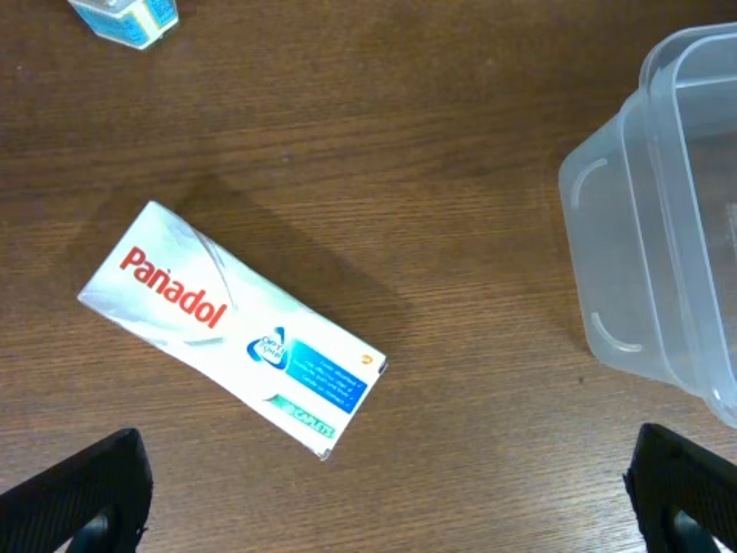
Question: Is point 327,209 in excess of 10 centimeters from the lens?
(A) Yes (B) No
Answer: (A)

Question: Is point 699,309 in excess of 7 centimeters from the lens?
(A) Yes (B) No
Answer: (A)

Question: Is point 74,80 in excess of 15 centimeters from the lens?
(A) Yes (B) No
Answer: (A)

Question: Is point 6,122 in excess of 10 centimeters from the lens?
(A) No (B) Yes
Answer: (B)

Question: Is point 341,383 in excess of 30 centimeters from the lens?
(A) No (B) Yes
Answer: (A)

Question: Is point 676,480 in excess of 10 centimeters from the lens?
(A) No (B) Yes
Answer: (A)

